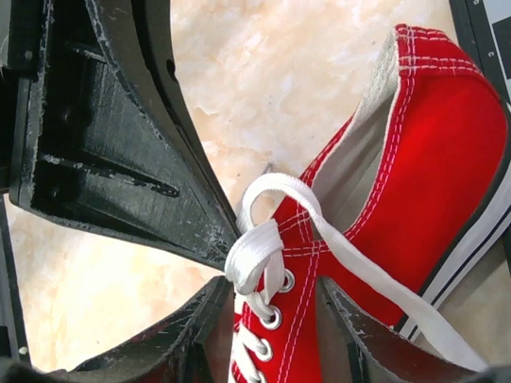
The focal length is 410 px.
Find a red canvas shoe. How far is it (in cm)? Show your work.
Pixel: (417, 181)
Opposite edges: (239, 219), (463, 275)
Size in pixels = sqrt((463 - 239)^2 + (275 - 219)^2) = 231 px
Physical size ≈ 9.2 cm
Distance from the camera = focal length * physical size / size in pixels = 410 * 9.2 / 231 = 16.3 cm
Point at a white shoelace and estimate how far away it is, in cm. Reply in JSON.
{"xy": [256, 254], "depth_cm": 14.0}
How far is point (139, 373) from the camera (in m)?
0.066
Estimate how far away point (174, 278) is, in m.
0.288
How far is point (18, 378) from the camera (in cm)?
3.3
